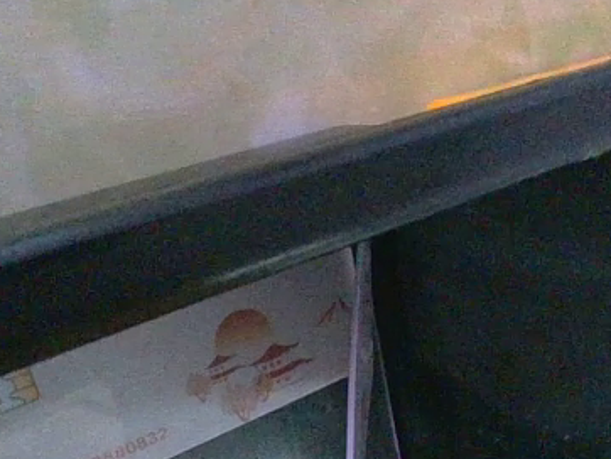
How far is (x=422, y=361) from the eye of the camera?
0.144 m

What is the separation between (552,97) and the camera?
73 mm

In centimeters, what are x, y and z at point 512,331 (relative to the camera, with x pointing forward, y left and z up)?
(11.5, -3.7, -1.8)

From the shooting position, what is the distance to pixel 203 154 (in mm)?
137

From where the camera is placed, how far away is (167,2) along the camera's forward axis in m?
0.130

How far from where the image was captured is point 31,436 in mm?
121

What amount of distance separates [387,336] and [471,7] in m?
0.081

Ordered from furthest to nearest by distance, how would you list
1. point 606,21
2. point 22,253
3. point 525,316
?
point 606,21, point 525,316, point 22,253

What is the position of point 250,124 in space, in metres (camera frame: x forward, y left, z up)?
(0.141, 0.011, 0.021)

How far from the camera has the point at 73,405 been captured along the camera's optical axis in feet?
0.406

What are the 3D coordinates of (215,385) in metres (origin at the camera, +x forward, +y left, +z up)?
(0.137, 0.019, -0.033)

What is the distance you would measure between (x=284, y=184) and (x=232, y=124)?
8.2 centimetres

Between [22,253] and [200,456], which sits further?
[200,456]

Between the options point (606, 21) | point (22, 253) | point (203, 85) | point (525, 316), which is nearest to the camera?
point (22, 253)

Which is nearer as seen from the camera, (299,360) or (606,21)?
(299,360)

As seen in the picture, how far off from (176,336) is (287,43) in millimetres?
65

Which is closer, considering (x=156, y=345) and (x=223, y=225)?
(x=223, y=225)

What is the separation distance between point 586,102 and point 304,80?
0.079 metres

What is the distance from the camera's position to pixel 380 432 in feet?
0.523

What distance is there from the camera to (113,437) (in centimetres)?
12.8

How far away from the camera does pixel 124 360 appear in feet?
0.417

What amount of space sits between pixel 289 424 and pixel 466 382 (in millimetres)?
42

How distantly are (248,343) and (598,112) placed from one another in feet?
0.283
